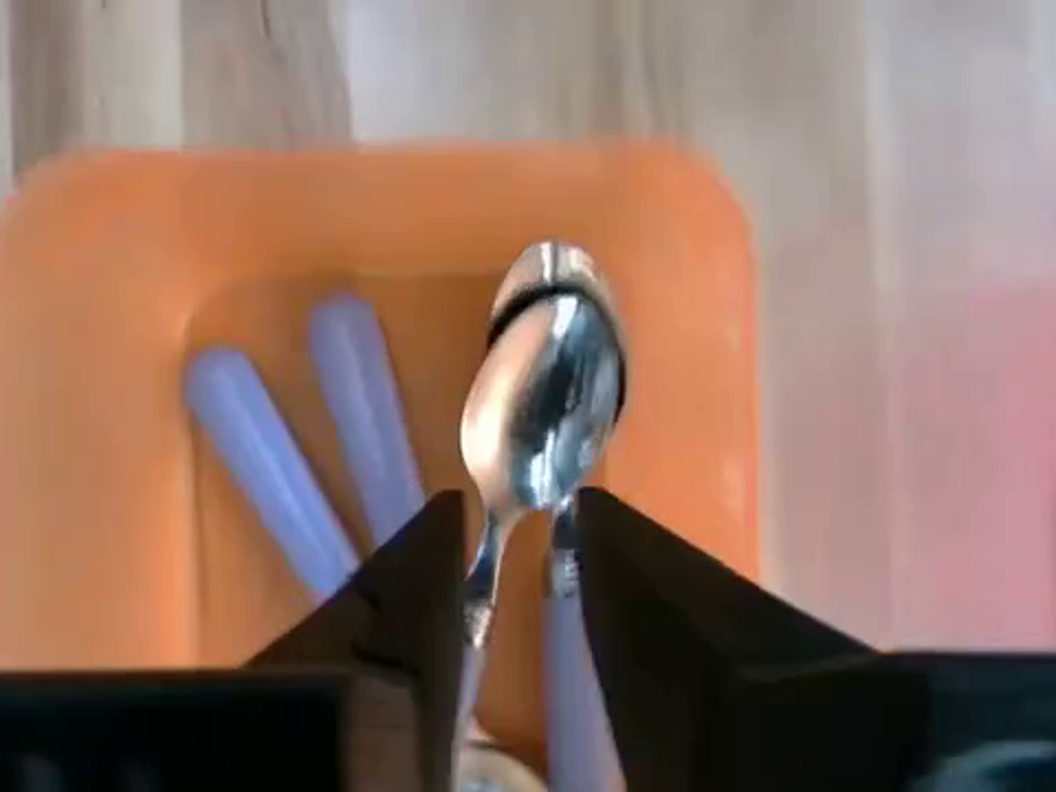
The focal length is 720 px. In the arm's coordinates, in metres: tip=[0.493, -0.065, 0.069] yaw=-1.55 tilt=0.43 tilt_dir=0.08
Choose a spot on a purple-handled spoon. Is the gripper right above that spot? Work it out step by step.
Purple-handled spoon: pixel (535, 419)
Spot straight below the gripper: (516, 506)
Error right in the image ~ 0.003 m
Error up in the image ~ 0.017 m
Image right, in the arm's axes = (cos(yaw), sin(yaw)) = (cos(-1.55), sin(-1.55)) = (0.021, -1.000)
Image up, in the arm's axes = (-sin(yaw), cos(yaw)) = (1.000, 0.021)
Move = error right * image right + error up * image up = 0.003 * (0.021, -1.000) + 0.017 * (1.000, 0.021) = (0.017, -0.003) m
Target = tip + move = (0.493, -0.065) + (0.017, -0.003) = (0.510, -0.068) m
Length of the move = sqrt(0.017**2 + (-0.003)**2) = 0.017 m
Lined up (within 0.02 m)? 0.017 < 0.02, so yes
